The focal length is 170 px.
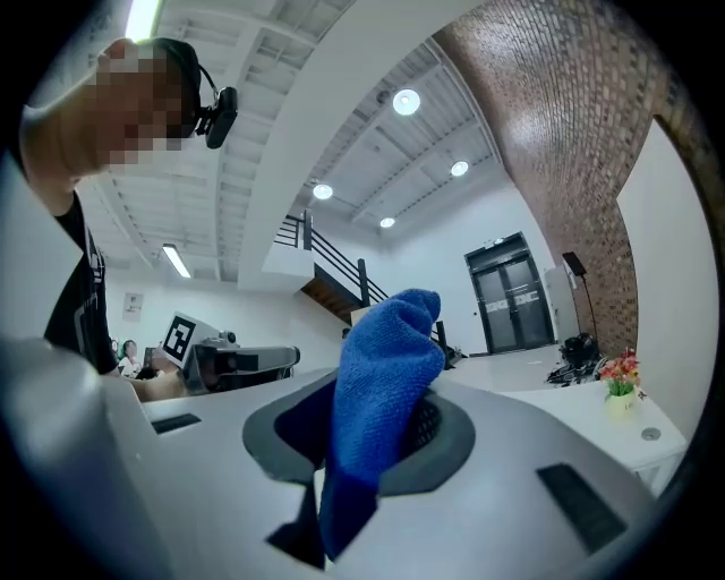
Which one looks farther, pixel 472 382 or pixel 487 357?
pixel 487 357

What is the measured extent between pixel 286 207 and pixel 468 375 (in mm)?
4520

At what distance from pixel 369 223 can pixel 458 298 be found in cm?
493.2

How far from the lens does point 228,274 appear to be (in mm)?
3427

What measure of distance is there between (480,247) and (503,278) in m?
1.201

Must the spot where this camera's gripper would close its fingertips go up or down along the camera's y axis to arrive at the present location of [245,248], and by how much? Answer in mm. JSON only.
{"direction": "up", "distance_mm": 589}

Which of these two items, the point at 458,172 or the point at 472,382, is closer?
the point at 472,382

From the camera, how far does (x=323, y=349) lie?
4.632 meters

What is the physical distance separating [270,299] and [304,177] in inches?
142.80

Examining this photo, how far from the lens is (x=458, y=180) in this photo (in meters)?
5.188

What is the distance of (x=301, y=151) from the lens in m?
1.051

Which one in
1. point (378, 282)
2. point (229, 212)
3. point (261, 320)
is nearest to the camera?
point (229, 212)

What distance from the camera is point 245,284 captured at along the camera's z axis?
3.373 m

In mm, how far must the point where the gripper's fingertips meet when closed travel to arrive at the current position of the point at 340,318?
5398

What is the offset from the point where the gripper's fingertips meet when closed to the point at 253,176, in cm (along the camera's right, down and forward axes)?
(-119.8, -127.5, 140.3)

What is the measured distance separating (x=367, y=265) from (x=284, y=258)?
12.624 ft

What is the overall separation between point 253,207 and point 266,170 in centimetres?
50.1

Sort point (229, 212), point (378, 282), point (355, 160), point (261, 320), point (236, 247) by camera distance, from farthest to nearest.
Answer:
point (378, 282) → point (355, 160) → point (261, 320) → point (236, 247) → point (229, 212)

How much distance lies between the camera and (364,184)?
5471 millimetres

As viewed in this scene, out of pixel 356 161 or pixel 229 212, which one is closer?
pixel 229 212

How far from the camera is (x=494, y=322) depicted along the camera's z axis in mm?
4403

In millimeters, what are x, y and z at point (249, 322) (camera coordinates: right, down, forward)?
(-2667, 856, 3595)

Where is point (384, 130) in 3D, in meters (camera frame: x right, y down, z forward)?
(0.614, -4.237, 3.679)

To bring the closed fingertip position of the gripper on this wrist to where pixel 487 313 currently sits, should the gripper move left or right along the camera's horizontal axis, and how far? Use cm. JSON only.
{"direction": "right", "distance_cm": 391.2}

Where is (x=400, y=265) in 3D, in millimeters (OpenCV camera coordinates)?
(1645, -888, 7185)

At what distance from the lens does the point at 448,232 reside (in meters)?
5.671

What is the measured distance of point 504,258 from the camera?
4260mm
